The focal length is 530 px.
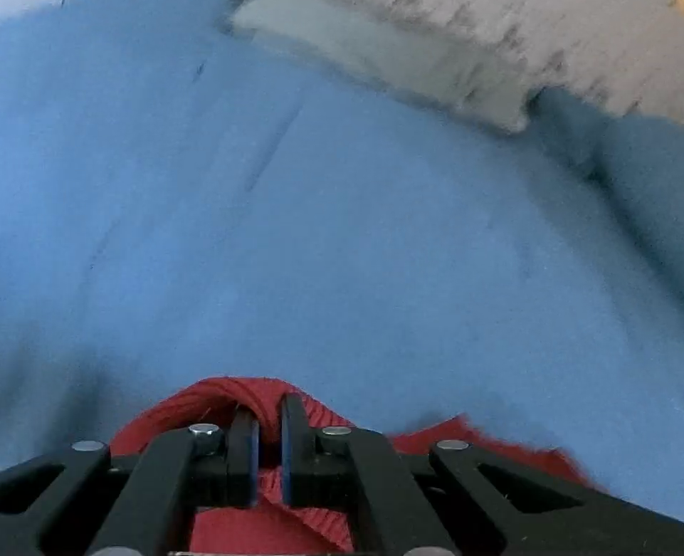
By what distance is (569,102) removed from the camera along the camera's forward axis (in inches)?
48.88

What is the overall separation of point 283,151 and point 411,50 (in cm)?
62.0

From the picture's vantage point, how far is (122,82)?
22.28 inches

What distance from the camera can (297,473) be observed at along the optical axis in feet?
0.317

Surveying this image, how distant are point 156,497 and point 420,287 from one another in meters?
0.398

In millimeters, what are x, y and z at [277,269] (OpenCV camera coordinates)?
(-49, -6, 399)

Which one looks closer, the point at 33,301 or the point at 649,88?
the point at 33,301

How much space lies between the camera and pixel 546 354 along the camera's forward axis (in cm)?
45.9

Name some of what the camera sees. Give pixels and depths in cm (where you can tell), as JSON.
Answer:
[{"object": "red cloth", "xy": [529, 457]}, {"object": "blue bed", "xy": [208, 235], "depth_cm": 39.8}, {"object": "pillow", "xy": [371, 43], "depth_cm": 102.7}]

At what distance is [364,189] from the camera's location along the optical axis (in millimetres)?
575

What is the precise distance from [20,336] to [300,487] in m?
0.231

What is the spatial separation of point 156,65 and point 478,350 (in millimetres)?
553

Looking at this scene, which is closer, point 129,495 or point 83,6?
point 129,495

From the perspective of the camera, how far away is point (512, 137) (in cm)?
108.7

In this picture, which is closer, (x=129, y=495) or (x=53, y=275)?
(x=129, y=495)

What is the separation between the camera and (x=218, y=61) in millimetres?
760

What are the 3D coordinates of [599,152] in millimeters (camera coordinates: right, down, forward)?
(592, -283, 1080)

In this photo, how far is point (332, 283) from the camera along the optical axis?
41.1cm
